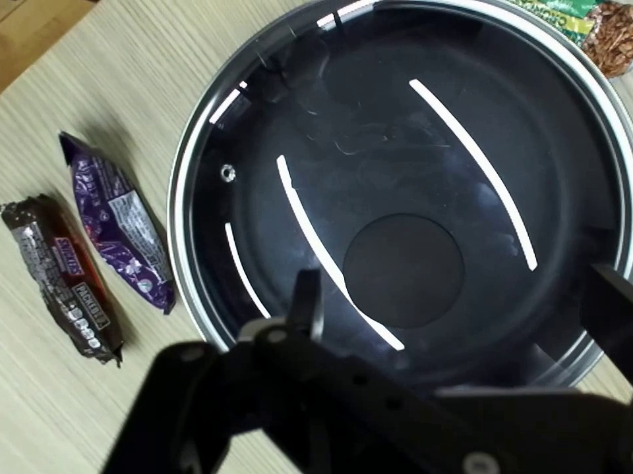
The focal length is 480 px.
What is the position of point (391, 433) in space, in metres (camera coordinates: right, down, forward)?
(0.012, 0.032, 0.079)

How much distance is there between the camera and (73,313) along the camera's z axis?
0.367 metres

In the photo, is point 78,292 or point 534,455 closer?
point 534,455

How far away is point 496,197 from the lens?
323 mm

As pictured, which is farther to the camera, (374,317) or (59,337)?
(59,337)

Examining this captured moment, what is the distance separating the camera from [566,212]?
31.4 cm

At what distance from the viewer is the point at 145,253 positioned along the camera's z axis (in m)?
0.351

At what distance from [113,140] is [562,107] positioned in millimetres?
298

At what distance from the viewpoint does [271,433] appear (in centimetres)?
11.8

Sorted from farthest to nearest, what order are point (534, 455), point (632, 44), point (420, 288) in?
point (420, 288) → point (632, 44) → point (534, 455)

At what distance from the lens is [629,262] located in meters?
0.277

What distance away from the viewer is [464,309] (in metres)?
0.345

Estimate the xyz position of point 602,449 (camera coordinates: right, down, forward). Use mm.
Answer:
(49, 37, 79)

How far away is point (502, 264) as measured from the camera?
0.333m

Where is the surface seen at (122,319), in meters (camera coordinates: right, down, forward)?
(-0.151, 0.065, 0.394)

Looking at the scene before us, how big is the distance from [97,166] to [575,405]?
317mm

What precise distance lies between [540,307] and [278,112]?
22.6 cm

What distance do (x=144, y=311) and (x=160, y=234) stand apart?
0.067 m

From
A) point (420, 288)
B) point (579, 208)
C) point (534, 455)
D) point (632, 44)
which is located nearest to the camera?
point (534, 455)

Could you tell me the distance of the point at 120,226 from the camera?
0.349 metres

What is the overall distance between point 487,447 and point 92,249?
0.366m

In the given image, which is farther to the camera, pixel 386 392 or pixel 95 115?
pixel 95 115

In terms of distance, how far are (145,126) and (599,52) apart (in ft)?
0.966
